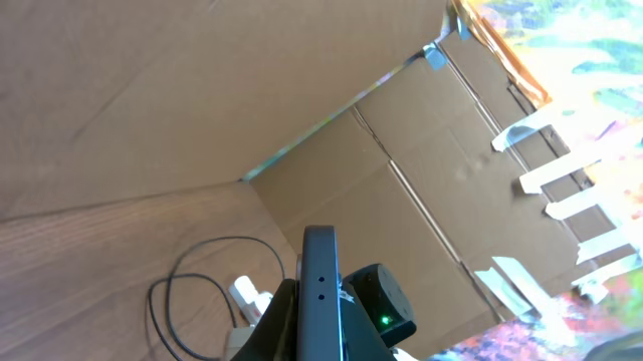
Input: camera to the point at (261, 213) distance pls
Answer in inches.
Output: Somewhere near 43.3 in.
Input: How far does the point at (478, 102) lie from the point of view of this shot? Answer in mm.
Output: It's roughly 946 mm from the lens.
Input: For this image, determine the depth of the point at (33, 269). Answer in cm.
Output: Close to 44.2 cm.
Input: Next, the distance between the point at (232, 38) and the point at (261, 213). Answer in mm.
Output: About 755 mm.
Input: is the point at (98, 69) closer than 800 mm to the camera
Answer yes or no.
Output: yes
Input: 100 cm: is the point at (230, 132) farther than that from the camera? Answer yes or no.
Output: no
